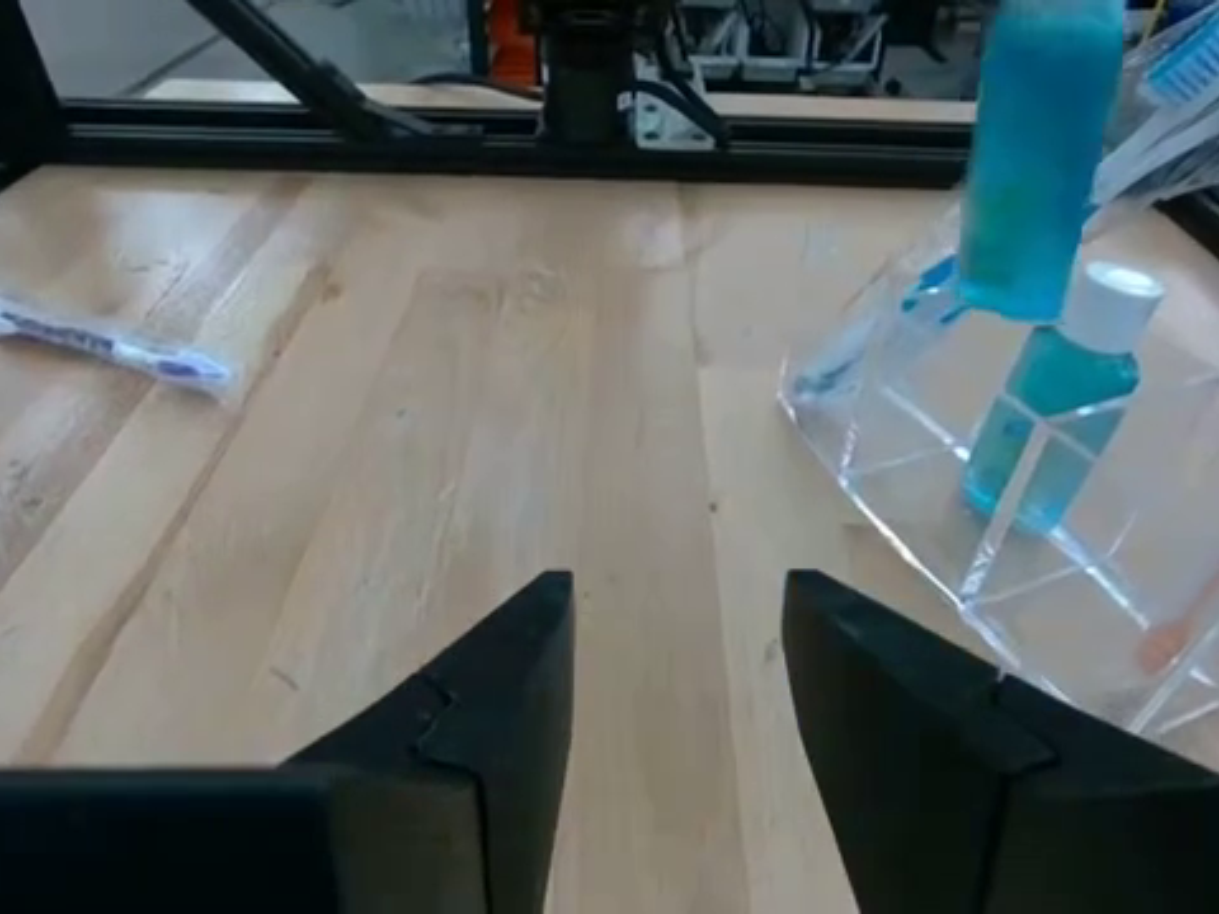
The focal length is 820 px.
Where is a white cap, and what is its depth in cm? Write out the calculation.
Pixel: (1116, 295)
Edges: (1095, 348), (1127, 268)
Apparent size = √((1127 − 1095)² + (348 − 268)²) = 86 px
Real size ≈ 2.4 cm
Distance from the camera = focal length × real size ÷ apparent size = 820 × 2.4 ÷ 86 = 22.9 cm
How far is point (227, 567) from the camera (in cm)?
27.4
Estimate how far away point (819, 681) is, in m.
0.092
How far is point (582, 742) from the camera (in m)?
0.228
